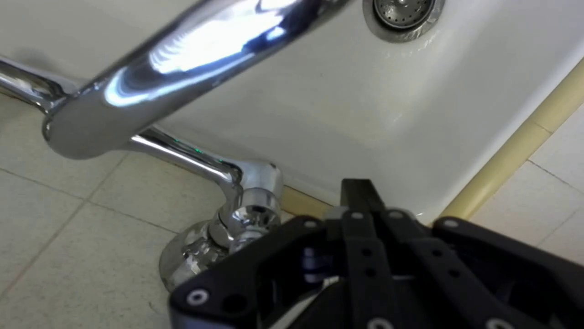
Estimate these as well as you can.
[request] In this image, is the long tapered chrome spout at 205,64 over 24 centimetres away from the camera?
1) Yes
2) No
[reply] 2
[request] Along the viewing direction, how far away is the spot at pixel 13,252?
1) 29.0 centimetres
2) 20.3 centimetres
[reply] 2
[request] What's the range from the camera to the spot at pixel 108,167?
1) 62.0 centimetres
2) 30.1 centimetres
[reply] 2
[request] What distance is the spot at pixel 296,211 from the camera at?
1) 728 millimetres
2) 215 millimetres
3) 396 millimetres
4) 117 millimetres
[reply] 3
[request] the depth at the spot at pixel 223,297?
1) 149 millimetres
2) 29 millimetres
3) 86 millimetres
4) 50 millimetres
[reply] 3
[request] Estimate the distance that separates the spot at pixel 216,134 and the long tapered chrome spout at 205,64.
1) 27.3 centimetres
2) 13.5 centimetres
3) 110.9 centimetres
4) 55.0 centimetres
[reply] 1
